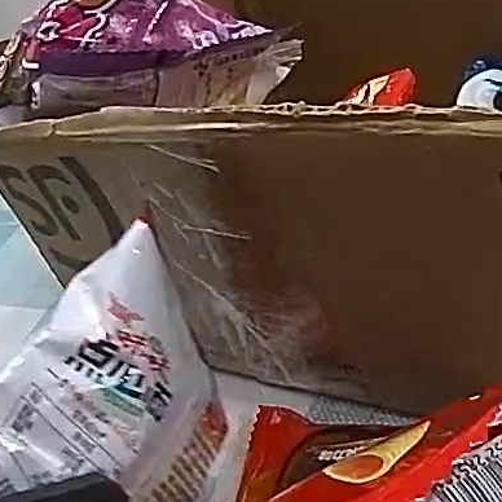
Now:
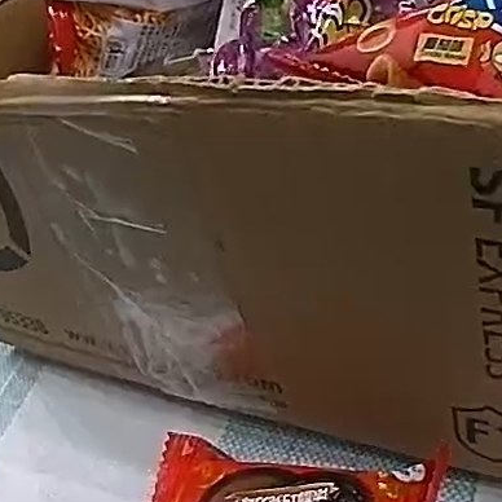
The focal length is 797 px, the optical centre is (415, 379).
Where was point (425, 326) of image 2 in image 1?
[479, 292]
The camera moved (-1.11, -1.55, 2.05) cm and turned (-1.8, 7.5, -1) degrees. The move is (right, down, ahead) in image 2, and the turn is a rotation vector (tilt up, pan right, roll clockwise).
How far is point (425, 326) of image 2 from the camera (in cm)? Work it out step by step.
Match in image 1: (479, 292)
Lens distortion: small
Corrected for the turn = (479, 292) rotated by (1.8, -7.5, 1) degrees = (376, 267)
Parallax in y = 267 - 326 = -59 px
Pixels from centre = 267 - 379 = -112 px
Depth = (focal length * move down - pixels from centre * move ahead) / parallax = (797 * (-1.55) - (-112) * 2.05) / (-59) = (-1235.35 - (-229.6)) / (-59) = -1005.75 / (-59) = 17.0 cm
